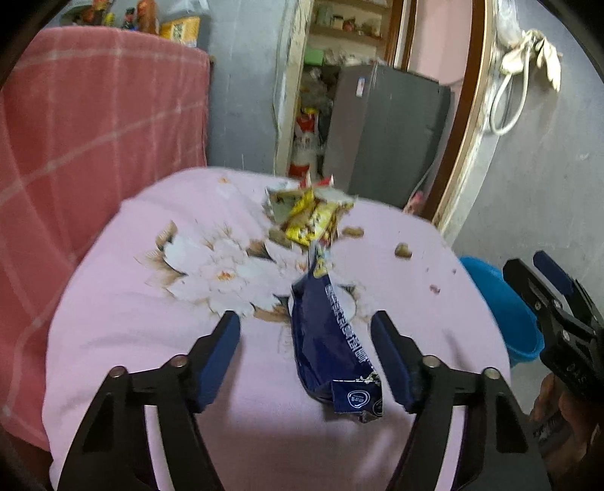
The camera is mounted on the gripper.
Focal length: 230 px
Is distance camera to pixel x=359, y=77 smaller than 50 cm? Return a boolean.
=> false
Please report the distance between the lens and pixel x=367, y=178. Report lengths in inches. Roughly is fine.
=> around 45 in
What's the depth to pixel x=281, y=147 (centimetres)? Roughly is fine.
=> around 66 cm
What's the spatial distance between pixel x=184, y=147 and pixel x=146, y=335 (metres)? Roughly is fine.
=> around 0.43 m
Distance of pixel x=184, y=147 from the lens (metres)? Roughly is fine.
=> around 0.41 m
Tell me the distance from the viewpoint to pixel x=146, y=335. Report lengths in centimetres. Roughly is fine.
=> around 12 cm
